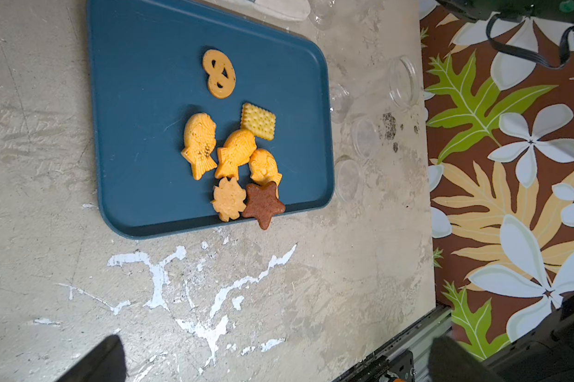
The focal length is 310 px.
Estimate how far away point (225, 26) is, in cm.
35.4
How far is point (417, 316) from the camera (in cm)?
63.7
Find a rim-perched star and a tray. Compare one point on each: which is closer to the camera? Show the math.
Rim-perched star: at (263, 205), depth ≈ 35.2 cm
Tray: at (135, 52), depth ≈ 29.0 cm
Compare the depths: 29.0 < 35.2
Closer to the camera: tray
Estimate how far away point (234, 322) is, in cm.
35.3
